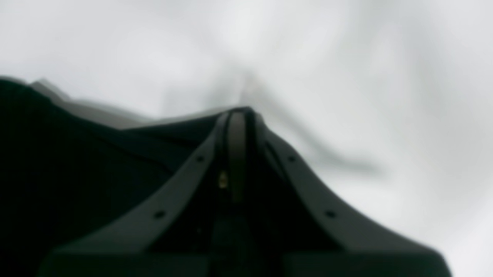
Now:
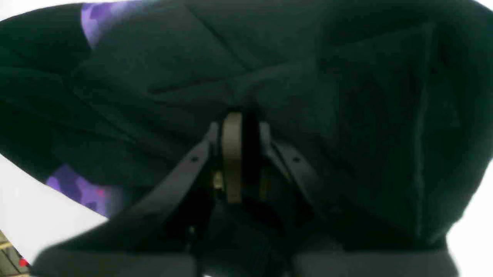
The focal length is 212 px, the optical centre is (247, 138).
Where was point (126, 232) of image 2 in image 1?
on the gripper
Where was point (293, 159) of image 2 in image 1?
on the gripper
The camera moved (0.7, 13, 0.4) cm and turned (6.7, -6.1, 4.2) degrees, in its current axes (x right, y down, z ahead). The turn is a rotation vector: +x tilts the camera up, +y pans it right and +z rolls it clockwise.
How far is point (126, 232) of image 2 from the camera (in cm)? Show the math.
Same point in image 1: it moves with the camera, so can't triangulate
Estimated depth ~ 5.0 cm
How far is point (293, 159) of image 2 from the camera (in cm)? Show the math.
Same point in image 1: it moves with the camera, so can't triangulate
Estimated depth ~ 8.0 cm
